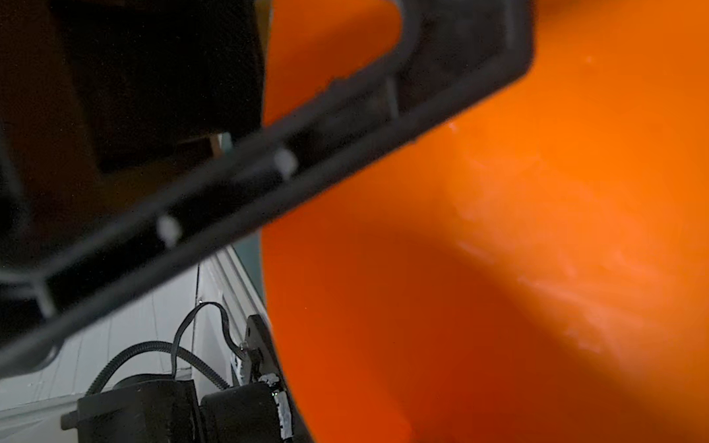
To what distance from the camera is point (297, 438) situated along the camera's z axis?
35.1cm

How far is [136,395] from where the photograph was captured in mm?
313

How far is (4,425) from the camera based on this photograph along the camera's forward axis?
0.285 meters

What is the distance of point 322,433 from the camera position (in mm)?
84
